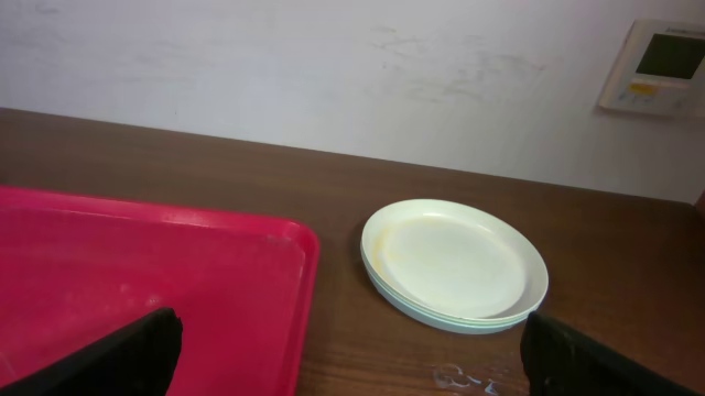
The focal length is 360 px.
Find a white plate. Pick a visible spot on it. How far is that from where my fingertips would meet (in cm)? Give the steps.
Where the fingertips would meet: pixel (348, 327), depth ≈ 9.5 cm
White plate: pixel (448, 256), depth ≈ 39.3 cm
Ahead = object depth - fingertip depth = 39.3 - 9.5 = 29.8 cm
Right of the fingertips ≈ 11.0 cm
Down from the fingertips ≈ 3.1 cm
Distance = √(ahead² + right² + down²) = √(29.8² + 11.0² + 3.1²) = 31.9 cm
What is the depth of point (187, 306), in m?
0.300
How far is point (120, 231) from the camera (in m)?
0.373
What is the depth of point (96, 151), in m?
0.534
